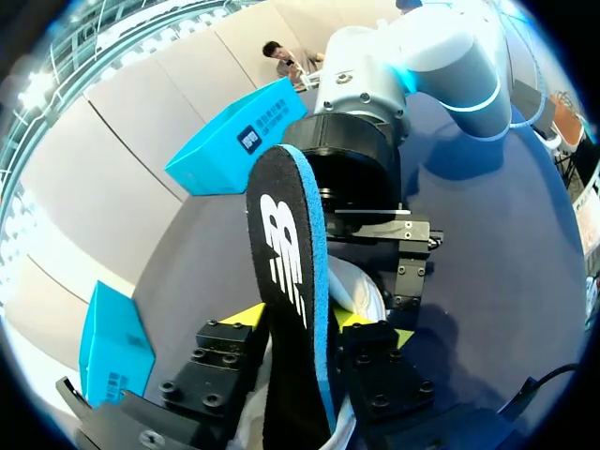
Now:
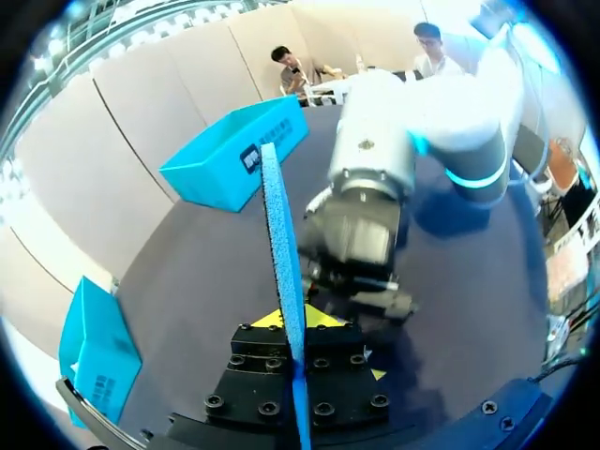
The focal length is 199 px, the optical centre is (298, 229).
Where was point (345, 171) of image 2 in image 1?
[327, 104]
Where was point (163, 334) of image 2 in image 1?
[175, 325]
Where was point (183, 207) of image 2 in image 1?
[191, 202]
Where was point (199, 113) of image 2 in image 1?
[201, 118]
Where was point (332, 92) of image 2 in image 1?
hidden
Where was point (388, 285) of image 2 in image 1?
[397, 212]
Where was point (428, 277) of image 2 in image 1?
[449, 223]
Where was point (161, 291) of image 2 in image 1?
[173, 282]
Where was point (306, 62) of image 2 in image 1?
[298, 53]
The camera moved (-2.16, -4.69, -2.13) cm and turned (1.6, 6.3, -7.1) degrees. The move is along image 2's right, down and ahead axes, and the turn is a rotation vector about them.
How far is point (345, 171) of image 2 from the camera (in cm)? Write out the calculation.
Same point in image 1: (327, 104)
Lens distortion: too large to triangulate
Estimated depth ≈ 17.5 cm
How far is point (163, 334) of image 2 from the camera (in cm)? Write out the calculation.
Same point in image 1: (175, 325)
Lens distortion: too large to triangulate
Estimated depth ≈ 27.9 cm
